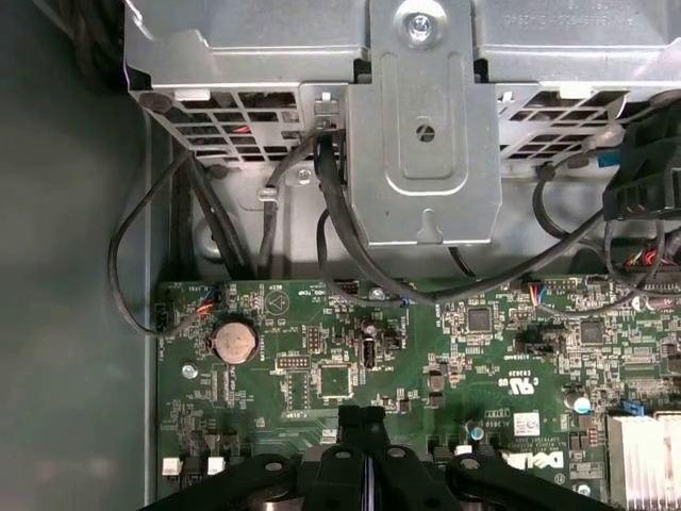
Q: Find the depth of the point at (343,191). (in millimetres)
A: 150 millimetres
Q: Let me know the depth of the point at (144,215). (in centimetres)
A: 20.0 centimetres
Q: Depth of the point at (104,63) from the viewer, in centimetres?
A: 14.9 centimetres
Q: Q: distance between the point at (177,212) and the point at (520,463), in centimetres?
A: 21.5 centimetres
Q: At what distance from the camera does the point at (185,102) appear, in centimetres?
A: 15.0 centimetres
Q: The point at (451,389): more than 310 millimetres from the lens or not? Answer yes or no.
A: no
